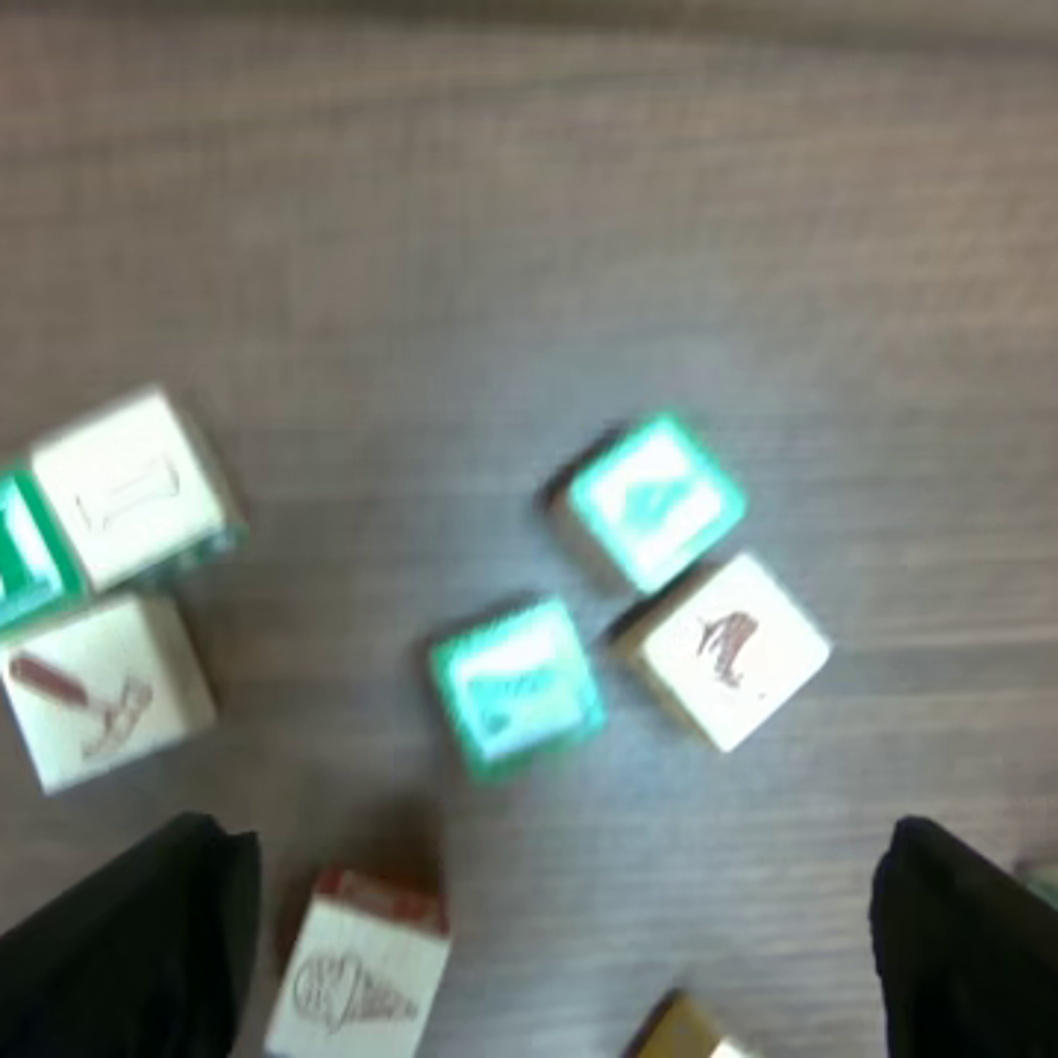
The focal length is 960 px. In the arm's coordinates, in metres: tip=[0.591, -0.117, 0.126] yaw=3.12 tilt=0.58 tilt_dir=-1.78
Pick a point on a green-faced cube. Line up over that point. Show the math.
Green-faced cube: at (515, 686)
Where the gripper would land: (470, 750)
Gap right in the picture ≈ 0.010 m
Gap up in the picture ≈ 0.013 m
Picture right, in the arm's axes = (cos(yaw), sin(yaw)) = (cos(3.12), sin(3.12)) = (-1.000, 0.022)
Picture up, in the arm's axes = (-sin(yaw), cos(yaw)) = (-0.022, -1.000)
Move = gap right * picture right + gap up * picture up = 0.010 * (-1.000, 0.022) + 0.013 * (-0.022, -1.000) = (-0.010, -0.013) m
Target = tip + move = (0.591, -0.117) + (-0.010, -0.013) = (0.581, -0.130) m
Length of the move = sqrt((-0.010)^2 + (-0.013)^2) = 0.016 m
Lined up already (within 0.02 m)? 0.016 < 0.02, so yes
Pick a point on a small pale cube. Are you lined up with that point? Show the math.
Small pale cube: at (104, 680)
Where the gripper would land: (470, 750)
Gap right in the picture ≈ -0.073 m
Gap up in the picture ≈ 0.013 m
Picture right, in the arm's axes = (cos(yaw), sin(yaw)) = (cos(3.12), sin(3.12)) = (-1.000, 0.022)
Picture up, in the arm's axes = (-sin(yaw), cos(yaw)) = (-0.022, -1.000)
Move = gap right * picture right + gap up * picture up = -0.073 * (-1.000, 0.022) + 0.013 * (-0.022, -1.000) = (0.073, -0.015) m
Target = tip + move = (0.591, -0.117) + (0.073, -0.015) = (0.664, -0.132) m
Length of the move = sqrt(0.073^2 + (-0.015)^2) = 0.075 m
Lined up (within 0.02 m)? 0.075 >= 0.02, so no
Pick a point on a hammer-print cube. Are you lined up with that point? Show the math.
Hammer-print cube: at (130, 480)
Where the gripper would land: (470, 750)
Gap right in the picture ≈ -0.069 m
Gap up in the picture ≈ 0.054 m
Picture right, in the arm's axes = (cos(yaw), sin(yaw)) = (cos(3.12), sin(3.12)) = (-1.000, 0.022)
Picture up, in the arm's axes = (-sin(yaw), cos(yaw)) = (-0.022, -1.000)
Move = gap right * picture right + gap up * picture up = -0.069 * (-1.000, 0.022) + 0.054 * (-0.022, -1.000) = (0.068, -0.056) m
Target = tip + move = (0.591, -0.117) + (0.068, -0.056) = (0.659, -0.173) m
Length of the move = sqrt(0.068^2 + (-0.056)^2) = 0.088 m
Lined up (within 0.02 m)? 0.088 >= 0.02, so no
